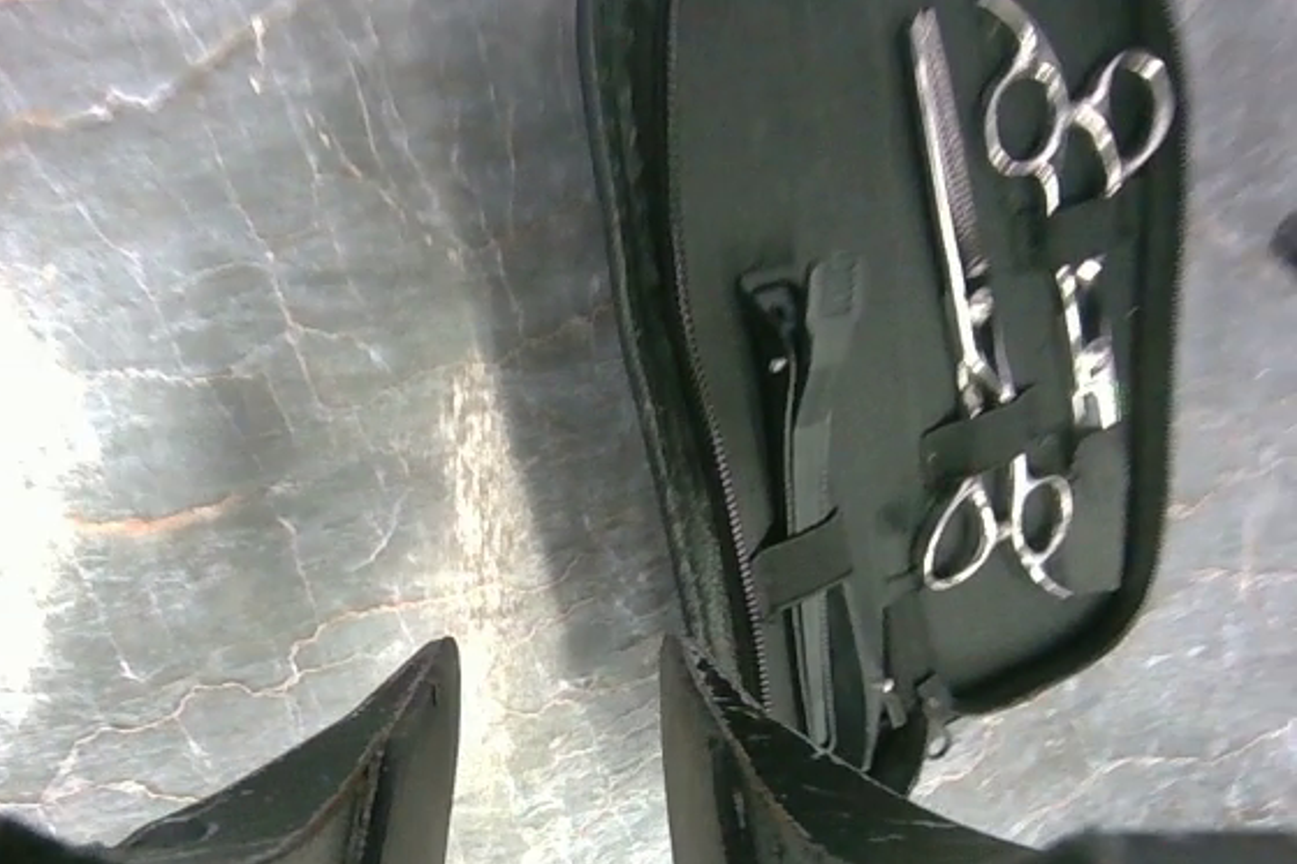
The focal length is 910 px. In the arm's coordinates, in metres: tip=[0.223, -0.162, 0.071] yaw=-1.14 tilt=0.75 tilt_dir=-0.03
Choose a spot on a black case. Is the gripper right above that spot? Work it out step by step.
Black case: pixel (753, 126)
Where the gripper would land: (456, 572)
Gap right in the image ≈ 0.072 m
Gap up in the image ≈ 0.099 m
Image right, in the arm's axes = (cos(yaw), sin(yaw)) = (cos(-1.14), sin(-1.14)) = (0.418, -0.909)
Image up, in the arm's axes = (-sin(yaw), cos(yaw)) = (0.909, 0.418)
Move = gap right × image right + gap up × image up = 0.072 × (0.418, -0.909) + 0.099 × (0.909, 0.418) = (0.120, -0.024) m
Target = tip + move = (0.223, -0.162) + (0.120, -0.024) = (0.343, -0.186) m
Length of the move = √(0.120² + (-0.024)²) = 0.122 m
Lined up (within 0.02 m)? 0.122 ≥ 0.02, so no
